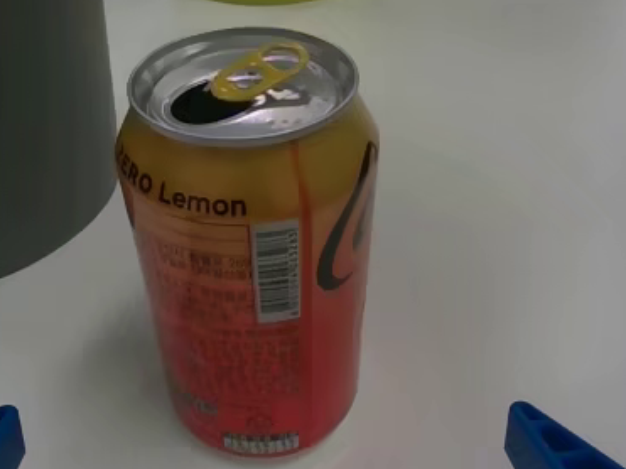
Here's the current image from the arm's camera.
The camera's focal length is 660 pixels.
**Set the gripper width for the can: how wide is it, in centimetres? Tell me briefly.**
Around 6.1 centimeters across.

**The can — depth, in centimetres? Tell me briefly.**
Estimated at 14.5 centimeters.

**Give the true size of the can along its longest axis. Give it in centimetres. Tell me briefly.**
Approximately 12.9 centimeters.

